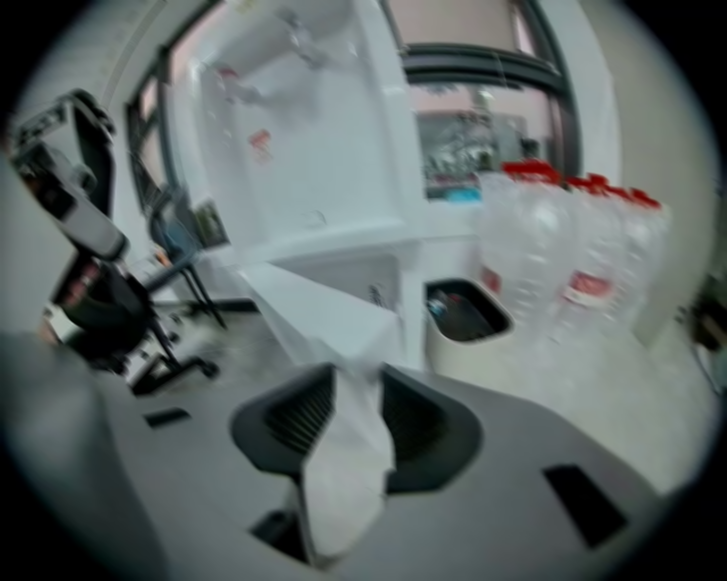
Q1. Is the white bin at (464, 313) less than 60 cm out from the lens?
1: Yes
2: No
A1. 1: Yes

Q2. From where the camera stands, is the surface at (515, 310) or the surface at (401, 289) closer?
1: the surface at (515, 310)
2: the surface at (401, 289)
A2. 2: the surface at (401, 289)

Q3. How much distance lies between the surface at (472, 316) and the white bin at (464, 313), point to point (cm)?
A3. 2.4 cm

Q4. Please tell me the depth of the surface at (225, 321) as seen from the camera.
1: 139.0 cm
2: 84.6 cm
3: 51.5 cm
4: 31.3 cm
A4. 2: 84.6 cm

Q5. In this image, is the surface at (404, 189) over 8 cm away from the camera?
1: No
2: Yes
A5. 2: Yes

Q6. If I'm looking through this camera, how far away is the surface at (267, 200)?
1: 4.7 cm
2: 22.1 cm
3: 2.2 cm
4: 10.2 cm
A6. 2: 22.1 cm

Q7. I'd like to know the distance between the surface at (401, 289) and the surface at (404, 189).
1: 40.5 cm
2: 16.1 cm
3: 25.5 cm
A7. 2: 16.1 cm

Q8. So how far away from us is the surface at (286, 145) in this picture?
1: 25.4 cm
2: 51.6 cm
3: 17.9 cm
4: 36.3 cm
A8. 3: 17.9 cm

